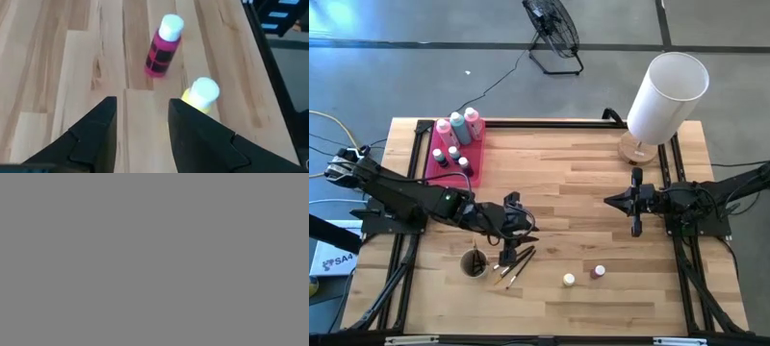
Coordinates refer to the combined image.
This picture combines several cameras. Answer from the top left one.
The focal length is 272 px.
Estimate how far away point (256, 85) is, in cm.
40.4
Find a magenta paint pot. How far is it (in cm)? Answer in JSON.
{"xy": [165, 49], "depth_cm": 34.1}
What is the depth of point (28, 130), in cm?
33.2
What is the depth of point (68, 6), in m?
0.458
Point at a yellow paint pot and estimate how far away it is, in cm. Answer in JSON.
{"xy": [201, 92], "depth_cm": 27.2}
